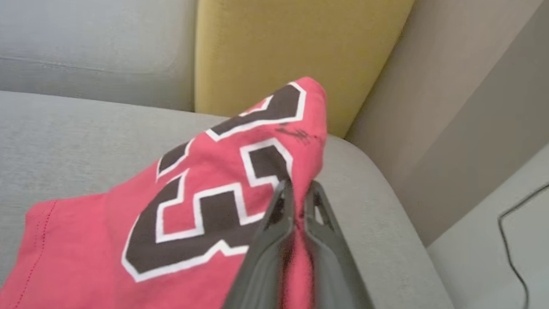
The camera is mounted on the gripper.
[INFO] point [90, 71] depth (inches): 18.3
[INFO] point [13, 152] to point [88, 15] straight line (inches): 14.7
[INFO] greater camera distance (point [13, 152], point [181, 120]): point [181, 120]
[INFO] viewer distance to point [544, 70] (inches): 14.3
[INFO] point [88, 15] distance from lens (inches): 20.4
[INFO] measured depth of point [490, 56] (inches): 13.4
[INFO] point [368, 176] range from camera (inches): 14.9
